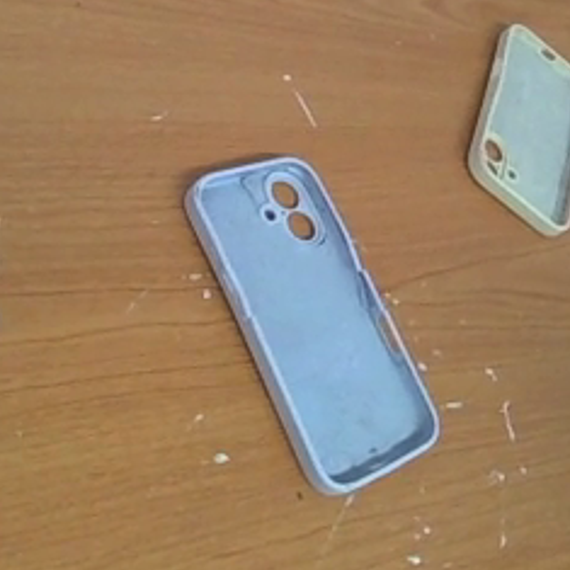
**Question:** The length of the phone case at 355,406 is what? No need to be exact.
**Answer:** 6 in

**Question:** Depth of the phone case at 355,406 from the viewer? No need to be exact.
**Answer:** 17 in

